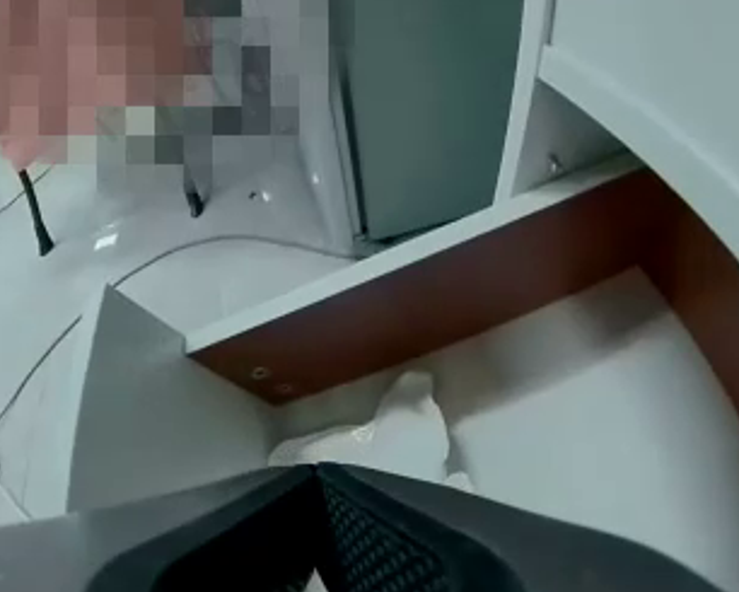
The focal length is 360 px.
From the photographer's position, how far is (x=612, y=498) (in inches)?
6.66

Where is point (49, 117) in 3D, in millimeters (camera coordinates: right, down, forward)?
(-702, -401, 575)

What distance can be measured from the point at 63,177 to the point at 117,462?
1.500 meters

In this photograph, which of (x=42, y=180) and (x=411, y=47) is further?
(x=42, y=180)

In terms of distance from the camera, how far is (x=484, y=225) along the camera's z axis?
15.2 centimetres

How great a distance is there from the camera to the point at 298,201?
2.661ft

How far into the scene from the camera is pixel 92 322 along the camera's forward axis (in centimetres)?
12.8

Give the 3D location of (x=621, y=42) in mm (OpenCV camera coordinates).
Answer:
(69, -66, 76)

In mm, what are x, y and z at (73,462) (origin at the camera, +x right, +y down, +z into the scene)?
(-103, 61, 98)

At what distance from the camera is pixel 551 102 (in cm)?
12.3

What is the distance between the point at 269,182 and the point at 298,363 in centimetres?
77.1

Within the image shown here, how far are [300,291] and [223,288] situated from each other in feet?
1.917

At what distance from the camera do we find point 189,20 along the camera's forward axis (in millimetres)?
632

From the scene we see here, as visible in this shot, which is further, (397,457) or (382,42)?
(382,42)

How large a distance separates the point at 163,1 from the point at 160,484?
877 millimetres

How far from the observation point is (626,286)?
8.69 inches

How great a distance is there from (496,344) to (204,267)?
66.3 centimetres

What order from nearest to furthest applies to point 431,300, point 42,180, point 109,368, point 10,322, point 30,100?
point 109,368 → point 431,300 → point 30,100 → point 10,322 → point 42,180

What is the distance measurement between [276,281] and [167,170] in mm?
625

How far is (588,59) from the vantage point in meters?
0.091

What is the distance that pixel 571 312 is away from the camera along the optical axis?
0.223 metres

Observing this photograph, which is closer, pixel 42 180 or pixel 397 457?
pixel 397 457

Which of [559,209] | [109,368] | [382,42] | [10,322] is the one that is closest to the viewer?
[109,368]
